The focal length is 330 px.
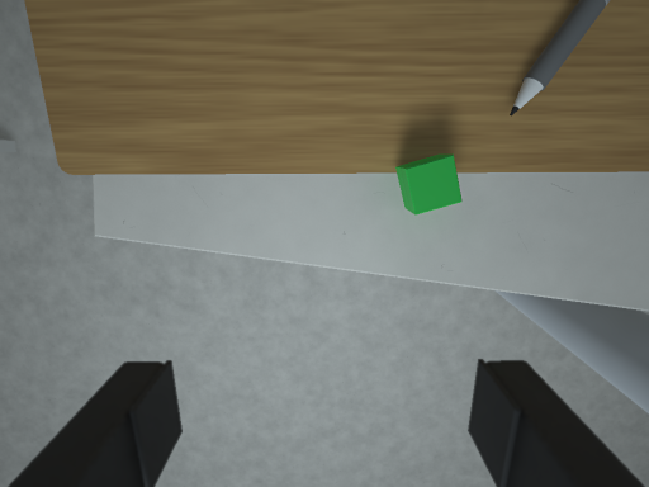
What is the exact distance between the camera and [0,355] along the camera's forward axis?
1299 millimetres

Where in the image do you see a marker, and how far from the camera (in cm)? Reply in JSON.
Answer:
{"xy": [558, 50], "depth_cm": 20.6}

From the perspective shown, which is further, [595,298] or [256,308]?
[256,308]

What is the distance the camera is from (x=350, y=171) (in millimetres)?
240

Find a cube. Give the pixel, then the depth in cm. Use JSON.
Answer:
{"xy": [429, 184], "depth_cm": 21.1}

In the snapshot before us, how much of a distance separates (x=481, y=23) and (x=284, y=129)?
145mm

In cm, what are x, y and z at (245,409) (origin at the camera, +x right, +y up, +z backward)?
(-32.4, -67.7, -136.0)

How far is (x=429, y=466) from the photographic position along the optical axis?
1432 mm

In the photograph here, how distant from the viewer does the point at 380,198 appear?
245 mm

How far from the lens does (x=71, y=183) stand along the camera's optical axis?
1127mm

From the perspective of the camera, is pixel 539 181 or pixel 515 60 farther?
pixel 539 181

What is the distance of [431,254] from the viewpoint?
256 mm

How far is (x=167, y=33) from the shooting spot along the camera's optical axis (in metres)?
0.217

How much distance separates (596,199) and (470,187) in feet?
0.308

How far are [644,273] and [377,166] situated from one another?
0.227 metres

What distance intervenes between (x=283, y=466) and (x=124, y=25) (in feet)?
5.391

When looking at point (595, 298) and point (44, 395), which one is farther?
point (44, 395)

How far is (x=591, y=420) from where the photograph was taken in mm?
1369

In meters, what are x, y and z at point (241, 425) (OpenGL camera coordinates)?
(-0.345, -0.756, -1.381)
